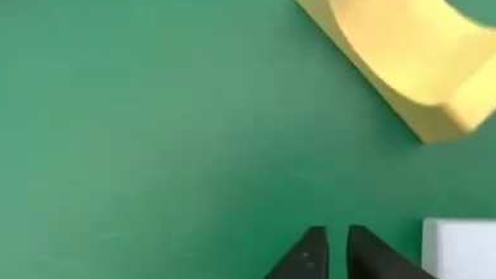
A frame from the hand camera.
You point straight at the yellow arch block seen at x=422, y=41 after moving 1.0in right and 2.1in up.
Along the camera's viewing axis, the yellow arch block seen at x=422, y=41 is 4.6in out.
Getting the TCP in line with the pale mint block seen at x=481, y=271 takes 1.6in right and 0.2in down.
